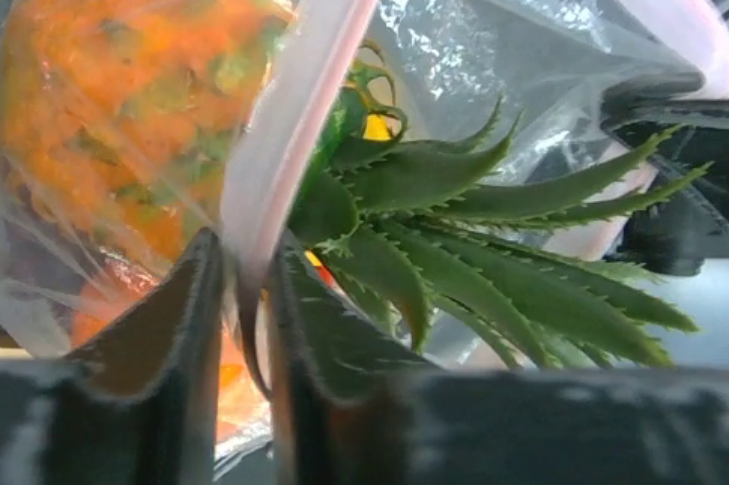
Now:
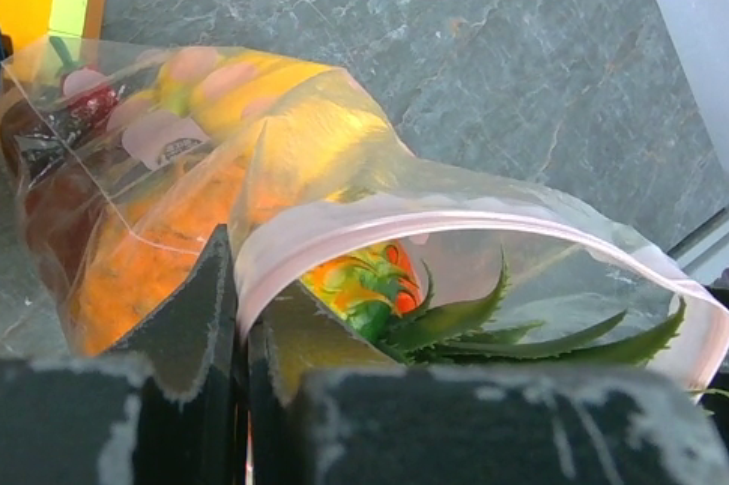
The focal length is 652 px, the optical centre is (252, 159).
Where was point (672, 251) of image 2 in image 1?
[633, 52]
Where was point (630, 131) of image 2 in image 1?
out of view
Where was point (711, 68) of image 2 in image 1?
out of view
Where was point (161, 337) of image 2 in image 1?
on the gripper
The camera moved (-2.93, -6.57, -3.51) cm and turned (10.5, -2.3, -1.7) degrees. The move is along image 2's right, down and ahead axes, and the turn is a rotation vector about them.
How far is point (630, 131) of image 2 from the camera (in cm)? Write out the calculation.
Match in image 1: out of view, so can't triangulate
Depth by eye ≈ 59.2 cm
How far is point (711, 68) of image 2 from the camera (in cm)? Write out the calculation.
Match in image 1: out of view, so can't triangulate
Depth by eye ≈ 64.6 cm
